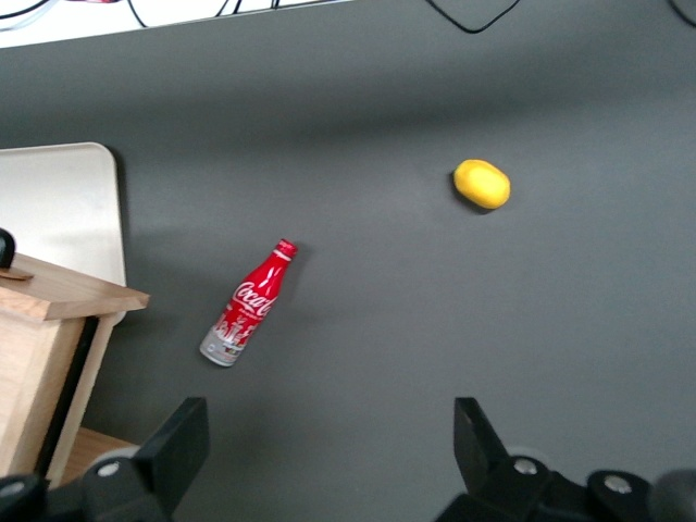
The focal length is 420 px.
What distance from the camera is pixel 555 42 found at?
602 mm

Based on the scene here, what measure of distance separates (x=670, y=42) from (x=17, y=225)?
986 mm

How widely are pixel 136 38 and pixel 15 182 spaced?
0.273 metres

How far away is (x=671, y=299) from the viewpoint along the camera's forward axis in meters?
0.606

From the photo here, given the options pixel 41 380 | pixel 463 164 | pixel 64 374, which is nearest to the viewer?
pixel 41 380

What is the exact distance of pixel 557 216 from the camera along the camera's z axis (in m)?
0.604

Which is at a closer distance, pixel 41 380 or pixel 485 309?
pixel 41 380

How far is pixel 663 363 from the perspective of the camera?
1.989 feet

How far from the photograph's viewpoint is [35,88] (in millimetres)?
602

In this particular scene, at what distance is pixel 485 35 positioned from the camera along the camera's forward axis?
0.601 m

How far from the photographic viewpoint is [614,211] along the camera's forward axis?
60.4 centimetres

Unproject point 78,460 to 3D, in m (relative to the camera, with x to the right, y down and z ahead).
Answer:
(-0.367, 0.266, 0.555)

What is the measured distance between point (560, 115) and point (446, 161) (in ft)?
0.590

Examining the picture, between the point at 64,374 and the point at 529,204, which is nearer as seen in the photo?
the point at 64,374

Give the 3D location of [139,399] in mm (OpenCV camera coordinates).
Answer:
(-311, 202, 607)

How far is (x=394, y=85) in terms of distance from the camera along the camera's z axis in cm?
60.1

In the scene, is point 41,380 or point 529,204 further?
point 529,204

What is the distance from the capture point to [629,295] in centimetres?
60.5

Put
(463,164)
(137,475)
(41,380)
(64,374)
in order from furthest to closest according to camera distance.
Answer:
(463,164), (64,374), (41,380), (137,475)

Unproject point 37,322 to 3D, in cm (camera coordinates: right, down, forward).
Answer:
(-25.6, 4.9, 33.7)

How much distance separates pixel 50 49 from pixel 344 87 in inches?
16.88

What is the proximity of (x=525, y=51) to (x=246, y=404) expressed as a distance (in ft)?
2.137

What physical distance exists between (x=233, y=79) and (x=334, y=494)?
0.618 meters
